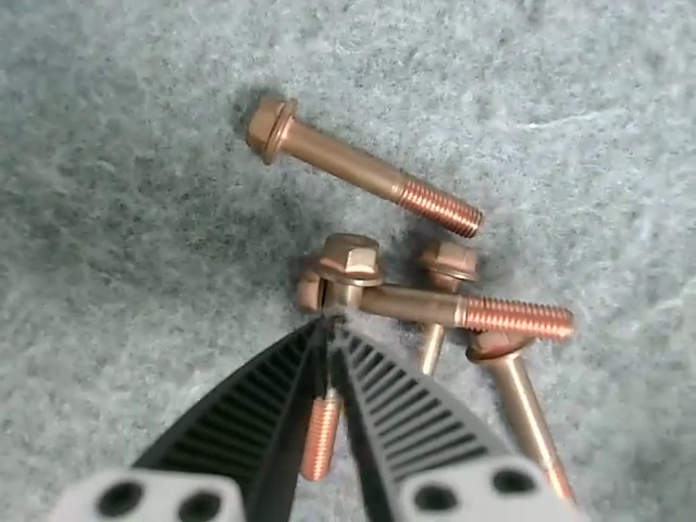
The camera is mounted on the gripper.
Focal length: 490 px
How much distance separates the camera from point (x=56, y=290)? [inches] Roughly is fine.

6 inches.

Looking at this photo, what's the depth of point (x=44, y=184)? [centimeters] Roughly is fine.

15 centimeters.

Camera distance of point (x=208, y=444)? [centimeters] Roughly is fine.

9 centimeters.

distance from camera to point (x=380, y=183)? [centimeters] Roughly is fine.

15 centimeters.

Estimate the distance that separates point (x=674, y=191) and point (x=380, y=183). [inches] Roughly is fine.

4 inches.

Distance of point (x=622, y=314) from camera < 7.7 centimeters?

No.

